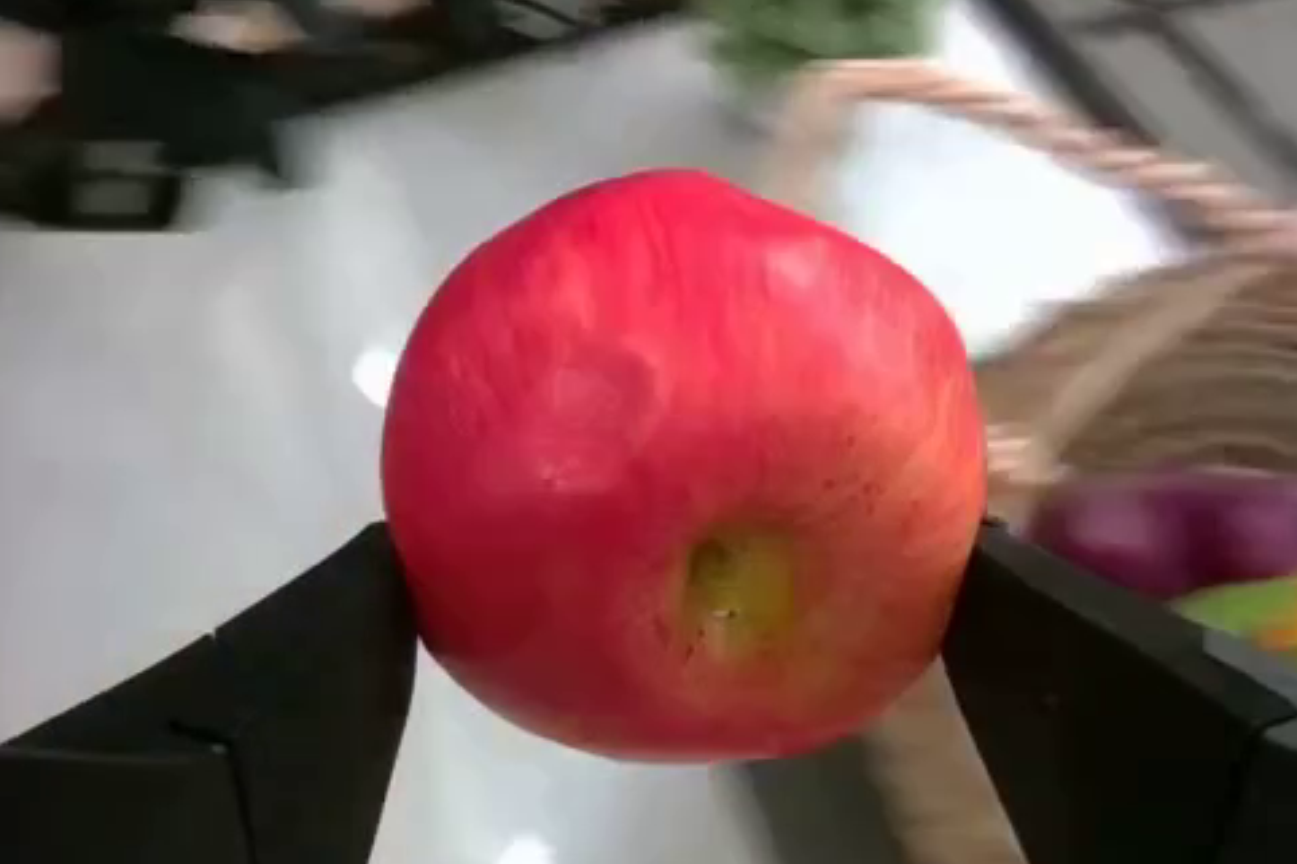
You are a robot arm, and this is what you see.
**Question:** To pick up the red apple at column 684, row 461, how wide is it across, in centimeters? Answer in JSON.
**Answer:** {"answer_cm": 6.1}

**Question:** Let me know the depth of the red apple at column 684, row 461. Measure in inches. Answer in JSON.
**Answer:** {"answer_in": 3.1}

